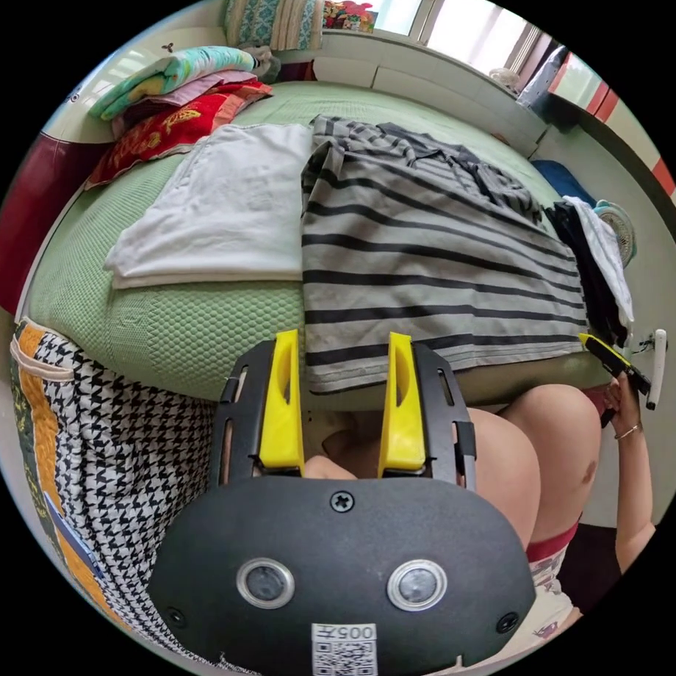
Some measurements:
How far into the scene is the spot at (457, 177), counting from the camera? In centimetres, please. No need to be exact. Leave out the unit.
30

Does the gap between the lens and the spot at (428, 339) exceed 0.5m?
No

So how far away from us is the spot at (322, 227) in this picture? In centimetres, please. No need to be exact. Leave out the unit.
19

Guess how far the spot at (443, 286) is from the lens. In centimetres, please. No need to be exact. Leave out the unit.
21

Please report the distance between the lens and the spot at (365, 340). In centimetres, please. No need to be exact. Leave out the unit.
19

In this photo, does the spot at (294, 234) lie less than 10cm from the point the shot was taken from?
No

